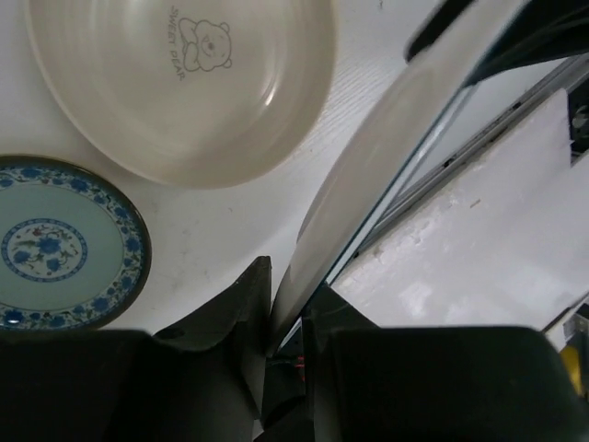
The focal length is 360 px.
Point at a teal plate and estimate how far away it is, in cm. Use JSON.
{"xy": [76, 246], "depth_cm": 27.4}
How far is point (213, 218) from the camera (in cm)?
32.3
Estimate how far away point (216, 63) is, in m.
0.261
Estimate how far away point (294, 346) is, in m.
0.430
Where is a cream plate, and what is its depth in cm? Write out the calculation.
Pixel: (197, 92)
Endpoints: (53, 93), (327, 93)
Span in pixels = 327 - 53 = 274 px
Physical span ≈ 18.5 cm
Depth = focal length * physical span / span in pixels = 360 * 18.5 / 274 = 24.3 cm
